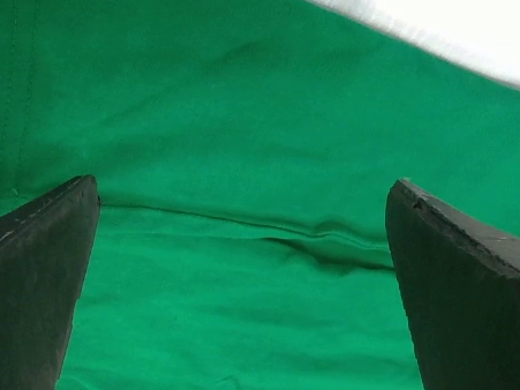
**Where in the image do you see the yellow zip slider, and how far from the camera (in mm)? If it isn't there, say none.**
none

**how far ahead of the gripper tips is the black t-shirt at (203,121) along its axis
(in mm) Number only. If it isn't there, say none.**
none

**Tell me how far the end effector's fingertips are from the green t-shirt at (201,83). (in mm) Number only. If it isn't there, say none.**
52

